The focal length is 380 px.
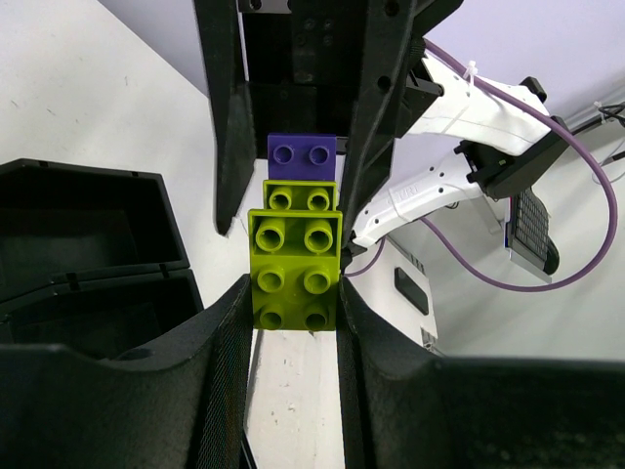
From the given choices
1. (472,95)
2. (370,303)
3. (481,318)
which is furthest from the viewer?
(481,318)

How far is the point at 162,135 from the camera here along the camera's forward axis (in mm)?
590

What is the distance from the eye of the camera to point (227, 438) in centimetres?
9.7

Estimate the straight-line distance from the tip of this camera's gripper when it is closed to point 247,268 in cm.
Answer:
46.4

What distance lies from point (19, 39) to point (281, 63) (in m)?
0.462

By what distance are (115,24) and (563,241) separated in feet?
4.295

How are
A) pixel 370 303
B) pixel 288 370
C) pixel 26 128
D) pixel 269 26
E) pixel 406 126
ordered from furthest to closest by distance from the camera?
1. pixel 370 303
2. pixel 288 370
3. pixel 26 128
4. pixel 406 126
5. pixel 269 26

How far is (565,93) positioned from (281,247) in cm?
83.9

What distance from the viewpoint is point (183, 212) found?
0.552 m

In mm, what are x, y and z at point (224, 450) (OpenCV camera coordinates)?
(-21, 53, 93)

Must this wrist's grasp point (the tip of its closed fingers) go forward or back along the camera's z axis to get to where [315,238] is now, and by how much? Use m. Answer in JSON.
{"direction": "back", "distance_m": 0.018}

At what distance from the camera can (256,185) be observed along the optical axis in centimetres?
71.8

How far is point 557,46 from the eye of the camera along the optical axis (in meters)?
0.671

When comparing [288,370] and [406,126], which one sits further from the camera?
[288,370]

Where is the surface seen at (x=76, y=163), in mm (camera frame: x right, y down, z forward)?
(-284, -89, 458)

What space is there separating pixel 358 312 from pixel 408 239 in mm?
1103

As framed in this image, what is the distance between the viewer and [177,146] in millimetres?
604

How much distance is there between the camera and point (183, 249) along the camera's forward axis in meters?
0.426

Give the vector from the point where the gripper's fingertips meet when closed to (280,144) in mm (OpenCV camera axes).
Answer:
(-7, -56, 8)

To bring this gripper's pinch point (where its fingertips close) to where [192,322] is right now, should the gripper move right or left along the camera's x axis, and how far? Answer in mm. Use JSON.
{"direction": "left", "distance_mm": 24}

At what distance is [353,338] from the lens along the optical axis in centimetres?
9.1

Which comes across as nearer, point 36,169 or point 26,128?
point 36,169

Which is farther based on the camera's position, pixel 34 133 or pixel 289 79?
pixel 34 133

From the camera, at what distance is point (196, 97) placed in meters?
0.698

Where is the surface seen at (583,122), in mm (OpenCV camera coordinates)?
(540, -227, 749)

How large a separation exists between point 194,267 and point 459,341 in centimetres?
147.7

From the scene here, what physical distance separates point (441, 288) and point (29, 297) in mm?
1310
